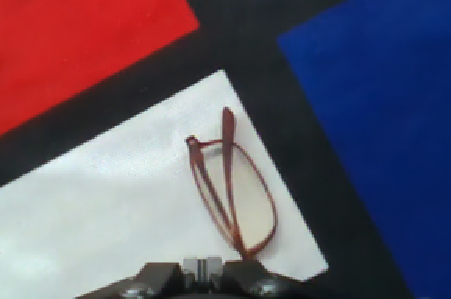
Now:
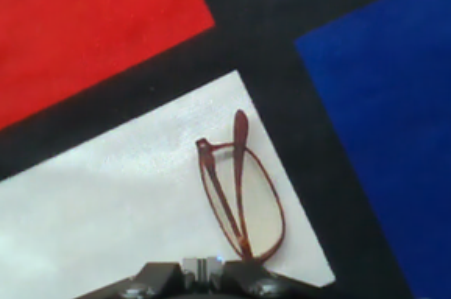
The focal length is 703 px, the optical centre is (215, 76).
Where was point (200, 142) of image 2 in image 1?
[189, 139]
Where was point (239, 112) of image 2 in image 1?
[226, 110]
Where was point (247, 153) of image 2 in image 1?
[235, 148]
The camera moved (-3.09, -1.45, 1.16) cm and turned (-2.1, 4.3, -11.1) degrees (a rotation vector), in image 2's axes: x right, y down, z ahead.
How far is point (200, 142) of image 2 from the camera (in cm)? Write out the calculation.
In image 1: (189, 139)
Lens distortion: small
Without the rotation = (189, 139) rotated by (2.1, -4.3, 11.1) degrees = (127, 102)
Shift in x = 127 - 200 = -73 px
Pixels from centre = 127 - 215 = -88 px
Depth = (focal length * move right - pixels from centre * move ahead) / shift = (703 * (-3.09) - (-88) * 1.16) / (-73) = (-2172.27 - (-102.08)) / (-73) = -2070.19 / (-73) = 28.4 cm
